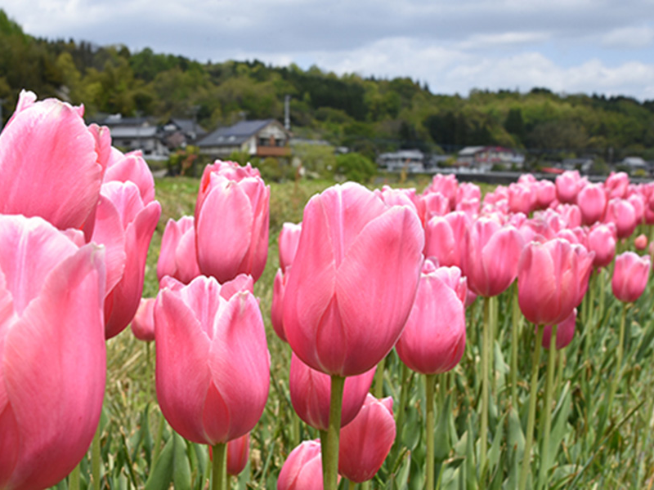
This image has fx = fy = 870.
[request] Tell me how far into the scene pixel (22, 246) sits, measured from the camera. Report lengths in cm. Just the number.
[reply] 25.3
[request] What's the distance to the tulip petal at (380, 285) from the camera position? Report lengths in cm. Just the number.
[reply] 34.3
[request] Checking: how far is the tulip bud at (347, 279) from my camera right now? Report lengths in cm. Just the number.
[reply] 34.7
[request] dist the tulip petal at (380, 285) to the tulip bud at (347, 279)? Report lengths in cm. Just the number.
[reply] 1.3
[request] How far apart, point to point, are pixel (88, 349) and pixel (50, 322)? Report lengths in cm. Just the number.
[reply] 1.4
[request] What distance is pixel (50, 322) from the camera at? Report lengths in cm. Just the number.
[reply] 24.2
[request] I'm checking: pixel (88, 349) further than 11 cm from the camera?
[reply] yes
[request] How far does the camera sit from pixel (68, 327)? Report lengths in cm. Just the number.
[reply] 24.4
